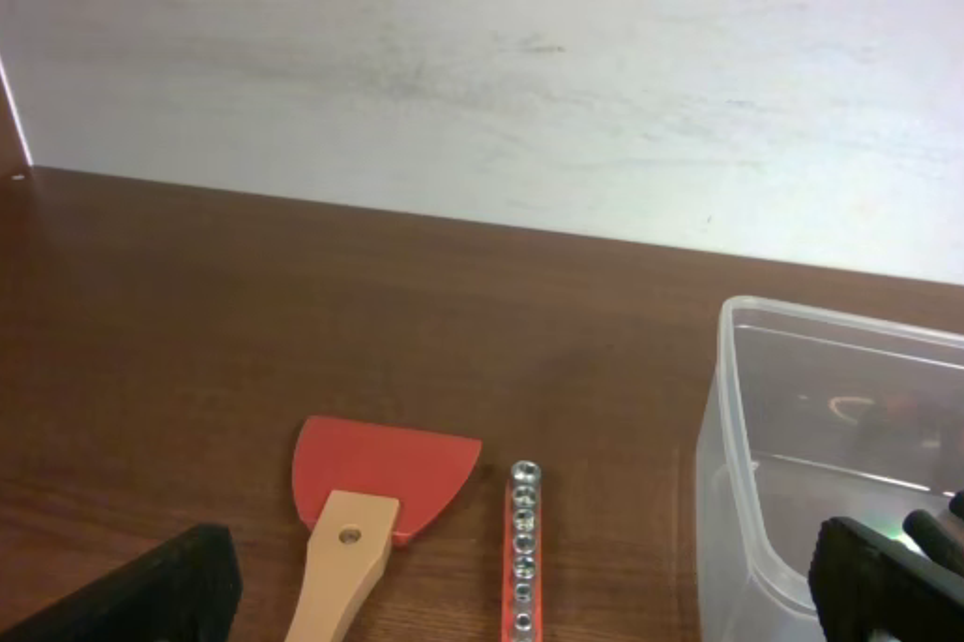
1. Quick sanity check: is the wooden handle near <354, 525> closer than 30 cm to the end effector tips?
Yep
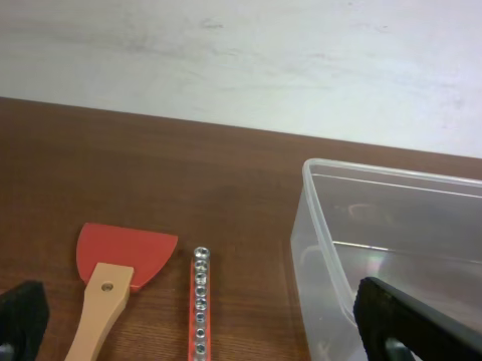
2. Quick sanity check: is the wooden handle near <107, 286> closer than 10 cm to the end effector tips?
Nope
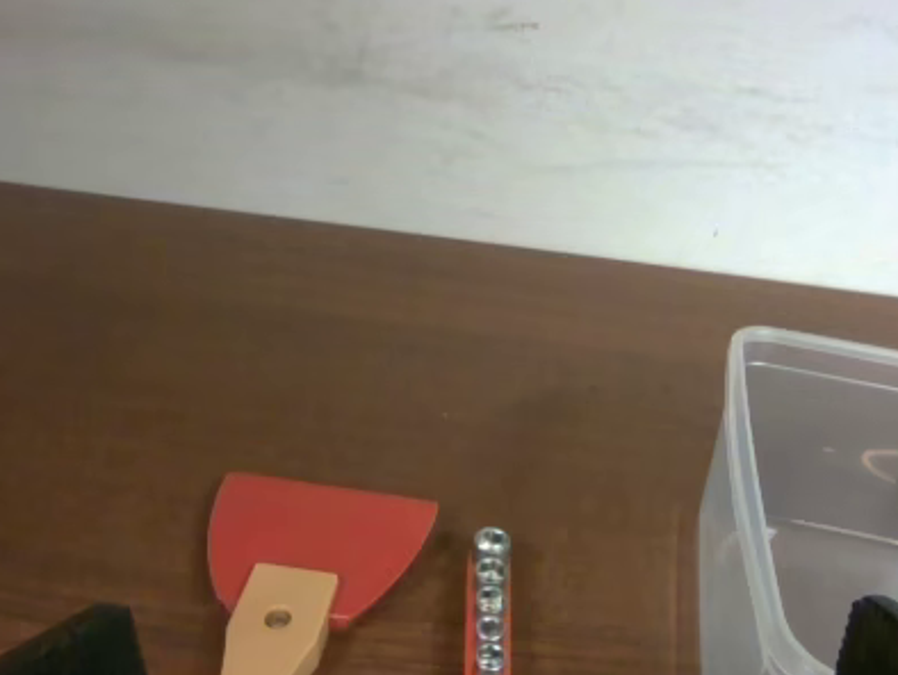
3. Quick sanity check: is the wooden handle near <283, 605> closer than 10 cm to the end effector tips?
Nope
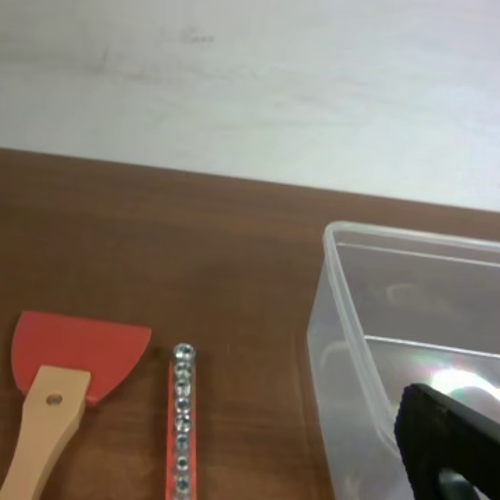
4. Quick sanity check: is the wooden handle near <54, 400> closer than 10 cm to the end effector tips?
Nope
